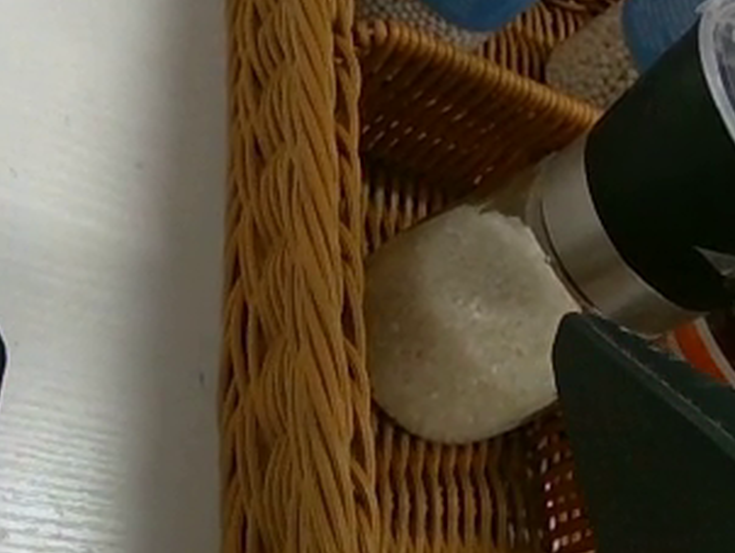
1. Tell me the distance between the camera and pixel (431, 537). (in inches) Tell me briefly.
10.3 inches, roughly.
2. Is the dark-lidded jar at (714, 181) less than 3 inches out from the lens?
No.
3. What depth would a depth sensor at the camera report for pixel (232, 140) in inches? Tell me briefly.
Around 11.1 inches.
